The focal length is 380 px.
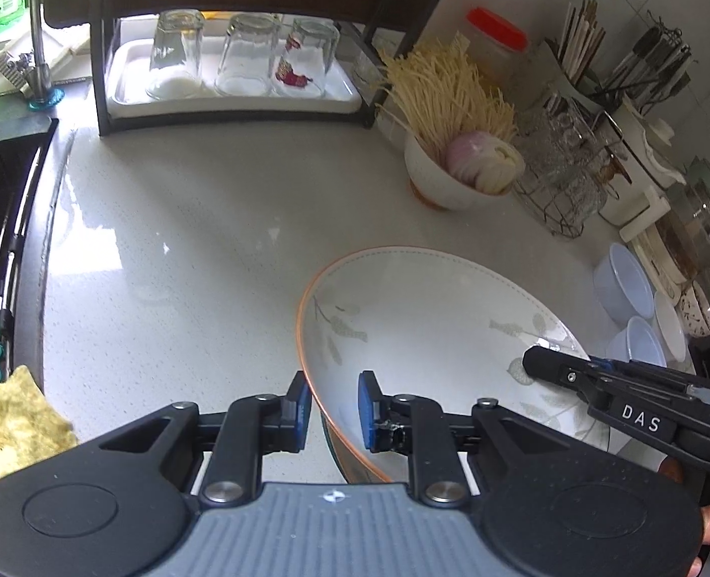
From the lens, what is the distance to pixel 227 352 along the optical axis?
0.759 ft

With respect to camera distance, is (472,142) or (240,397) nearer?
(240,397)

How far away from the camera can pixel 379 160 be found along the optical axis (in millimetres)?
380

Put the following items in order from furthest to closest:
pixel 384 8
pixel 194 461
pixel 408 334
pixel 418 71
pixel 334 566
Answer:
1. pixel 384 8
2. pixel 418 71
3. pixel 408 334
4. pixel 194 461
5. pixel 334 566

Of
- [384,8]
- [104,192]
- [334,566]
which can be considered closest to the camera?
[334,566]

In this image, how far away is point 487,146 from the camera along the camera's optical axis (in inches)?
11.37

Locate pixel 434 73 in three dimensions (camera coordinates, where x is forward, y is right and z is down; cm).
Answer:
(28.7, 7.1, -18.7)

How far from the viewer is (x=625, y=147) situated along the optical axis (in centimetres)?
46.7

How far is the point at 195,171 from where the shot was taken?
11.30 inches

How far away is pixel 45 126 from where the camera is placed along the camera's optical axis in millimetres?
250

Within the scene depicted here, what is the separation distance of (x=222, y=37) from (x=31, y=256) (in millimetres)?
284

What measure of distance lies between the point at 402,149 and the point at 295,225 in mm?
183

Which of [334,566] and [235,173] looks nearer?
[334,566]

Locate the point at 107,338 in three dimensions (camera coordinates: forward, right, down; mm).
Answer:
(203, -157, 32)

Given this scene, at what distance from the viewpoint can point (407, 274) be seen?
21.9 cm

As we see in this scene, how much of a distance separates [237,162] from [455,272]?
0.209 meters

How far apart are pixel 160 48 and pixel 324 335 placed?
327 millimetres

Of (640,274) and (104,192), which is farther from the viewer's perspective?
(640,274)

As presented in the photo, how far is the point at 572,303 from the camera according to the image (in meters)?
0.402

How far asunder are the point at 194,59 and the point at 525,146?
397mm

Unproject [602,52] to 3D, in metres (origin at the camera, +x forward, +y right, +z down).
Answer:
(0.510, 0.492, -0.461)

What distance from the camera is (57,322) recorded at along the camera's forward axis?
7.53 inches

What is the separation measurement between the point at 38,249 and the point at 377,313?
0.810 feet
